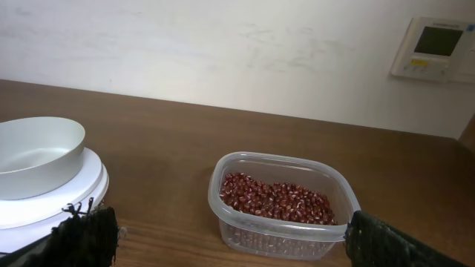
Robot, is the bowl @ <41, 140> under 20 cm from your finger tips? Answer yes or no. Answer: no
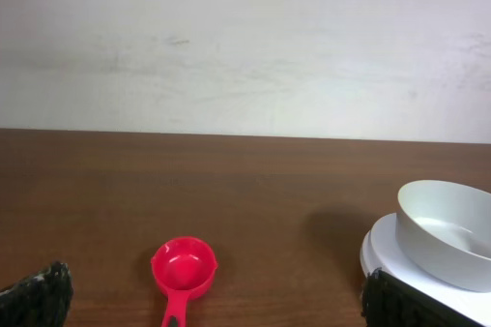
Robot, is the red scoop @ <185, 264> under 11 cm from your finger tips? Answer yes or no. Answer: no
